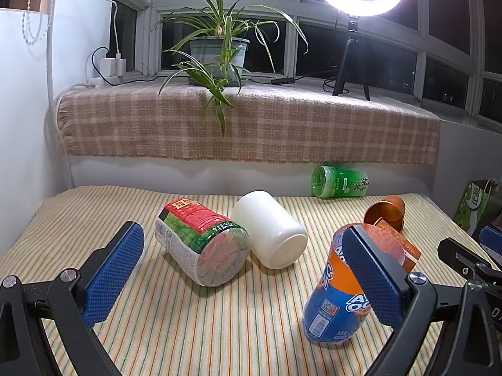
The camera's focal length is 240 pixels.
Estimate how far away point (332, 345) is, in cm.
17.9
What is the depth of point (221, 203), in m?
0.43
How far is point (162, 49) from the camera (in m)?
1.09
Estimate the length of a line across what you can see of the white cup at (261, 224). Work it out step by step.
Actual span: about 11.1 cm
Edge pixels: (237, 201), (297, 259)
Apparent span = sqrt((297 - 237)^2 + (259 - 201)^2) = 83 px
